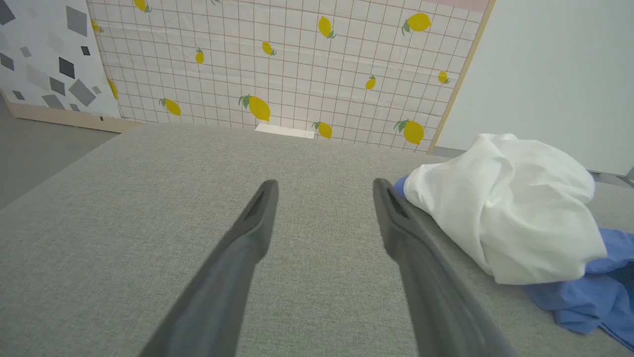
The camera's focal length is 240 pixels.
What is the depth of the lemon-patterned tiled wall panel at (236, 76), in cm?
85.0
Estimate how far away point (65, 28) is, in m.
0.77
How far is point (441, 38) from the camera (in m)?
0.73
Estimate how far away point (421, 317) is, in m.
0.06
